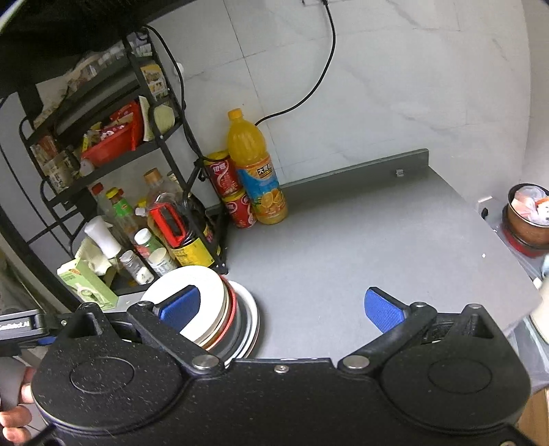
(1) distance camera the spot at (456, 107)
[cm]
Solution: Estimated at 53.9cm.
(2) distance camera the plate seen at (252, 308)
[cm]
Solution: Estimated at 40.9cm.
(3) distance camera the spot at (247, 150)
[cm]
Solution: Estimated at 50.6cm.
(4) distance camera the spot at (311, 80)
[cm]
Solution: Estimated at 50.2cm.
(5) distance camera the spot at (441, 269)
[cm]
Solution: Estimated at 38.7cm.
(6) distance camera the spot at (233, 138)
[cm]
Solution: Estimated at 49.7cm.
